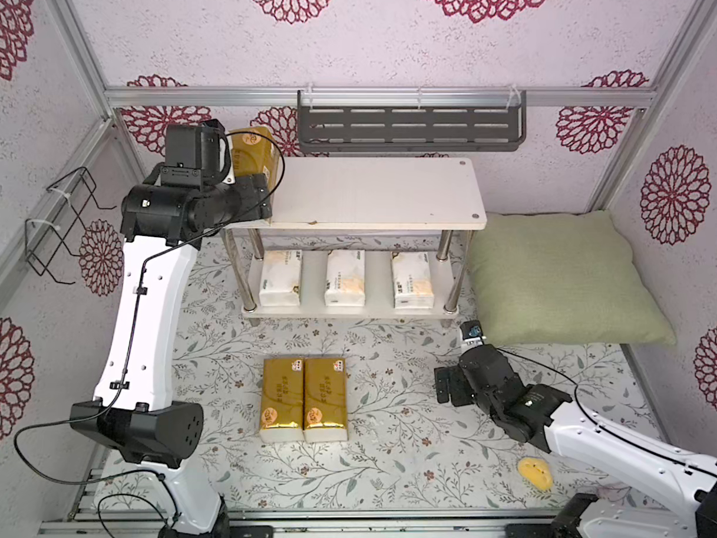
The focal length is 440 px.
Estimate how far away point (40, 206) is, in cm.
77.6
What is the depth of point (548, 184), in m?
1.168
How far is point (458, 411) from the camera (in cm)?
92.3
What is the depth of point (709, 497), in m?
0.427
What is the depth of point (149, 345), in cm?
44.8
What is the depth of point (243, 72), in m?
0.926
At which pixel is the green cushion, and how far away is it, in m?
(535, 279), 0.984 m
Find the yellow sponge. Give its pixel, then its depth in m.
(537, 471), 0.819 m
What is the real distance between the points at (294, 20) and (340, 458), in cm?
85.5
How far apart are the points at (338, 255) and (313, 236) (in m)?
0.231
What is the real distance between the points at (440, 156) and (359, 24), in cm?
37.4
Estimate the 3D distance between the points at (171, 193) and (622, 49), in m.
0.947
